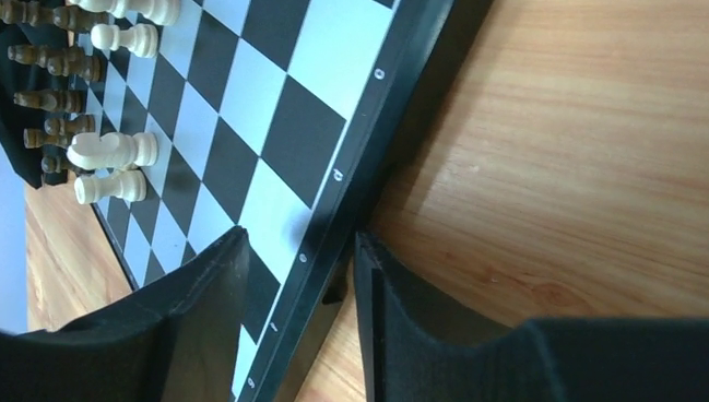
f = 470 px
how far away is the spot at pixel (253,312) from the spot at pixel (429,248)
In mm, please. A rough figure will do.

~74 millimetres

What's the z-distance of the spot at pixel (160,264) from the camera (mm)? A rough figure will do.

~232 millimetres

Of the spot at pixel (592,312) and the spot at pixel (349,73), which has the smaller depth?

the spot at pixel (592,312)

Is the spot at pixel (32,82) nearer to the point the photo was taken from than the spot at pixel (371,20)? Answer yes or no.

no

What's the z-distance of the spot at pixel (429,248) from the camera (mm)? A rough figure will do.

~137 millimetres

